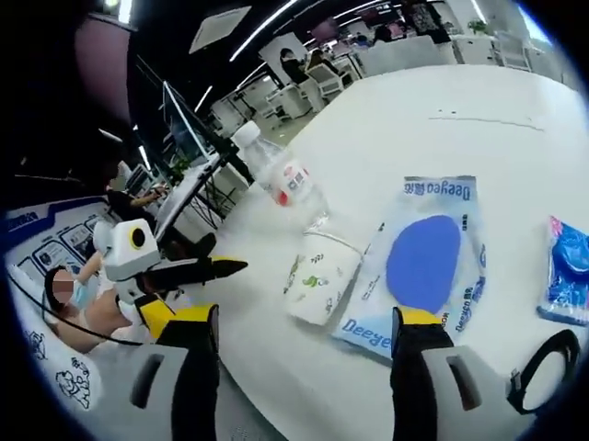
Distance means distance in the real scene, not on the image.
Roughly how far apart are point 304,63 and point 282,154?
319.8 centimetres

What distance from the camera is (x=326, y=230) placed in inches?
10.82

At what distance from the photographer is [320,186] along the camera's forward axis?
0.352 metres

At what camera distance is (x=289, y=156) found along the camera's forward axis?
0.725 ft

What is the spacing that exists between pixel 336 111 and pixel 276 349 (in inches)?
26.92

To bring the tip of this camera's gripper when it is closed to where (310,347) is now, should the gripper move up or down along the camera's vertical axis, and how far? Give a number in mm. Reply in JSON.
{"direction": "down", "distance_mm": 78}

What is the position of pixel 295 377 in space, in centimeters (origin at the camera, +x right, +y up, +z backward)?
(-0.8, -16.5, -15.9)

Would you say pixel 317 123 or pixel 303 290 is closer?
pixel 303 290

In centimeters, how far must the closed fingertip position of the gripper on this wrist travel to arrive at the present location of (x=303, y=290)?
4.0

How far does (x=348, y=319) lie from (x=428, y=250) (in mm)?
103

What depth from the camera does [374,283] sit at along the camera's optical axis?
0.180 metres

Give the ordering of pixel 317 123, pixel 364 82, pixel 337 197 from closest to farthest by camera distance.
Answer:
pixel 337 197
pixel 317 123
pixel 364 82

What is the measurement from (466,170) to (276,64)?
208.01 inches

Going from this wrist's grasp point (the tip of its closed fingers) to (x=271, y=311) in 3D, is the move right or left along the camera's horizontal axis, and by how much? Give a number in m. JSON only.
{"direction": "left", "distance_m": 0.054}

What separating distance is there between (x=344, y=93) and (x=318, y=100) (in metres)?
2.708

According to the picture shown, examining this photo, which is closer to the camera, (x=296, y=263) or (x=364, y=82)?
(x=296, y=263)

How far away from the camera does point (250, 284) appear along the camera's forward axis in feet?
0.948

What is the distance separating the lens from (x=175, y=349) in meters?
0.055

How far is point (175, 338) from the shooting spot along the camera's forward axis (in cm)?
6.2

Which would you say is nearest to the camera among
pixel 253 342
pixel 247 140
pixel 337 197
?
pixel 247 140

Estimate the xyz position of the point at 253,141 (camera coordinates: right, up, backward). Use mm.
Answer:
(-56, 92, -198)

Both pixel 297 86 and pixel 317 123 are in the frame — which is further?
pixel 297 86

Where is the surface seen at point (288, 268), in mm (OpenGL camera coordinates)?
(-21, -65, -268)

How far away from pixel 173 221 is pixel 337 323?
0.388 metres

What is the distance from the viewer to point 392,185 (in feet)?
0.840

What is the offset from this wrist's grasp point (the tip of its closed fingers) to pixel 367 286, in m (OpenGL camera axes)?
(0.053, -0.008, -0.052)

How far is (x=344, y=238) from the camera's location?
24.7 cm
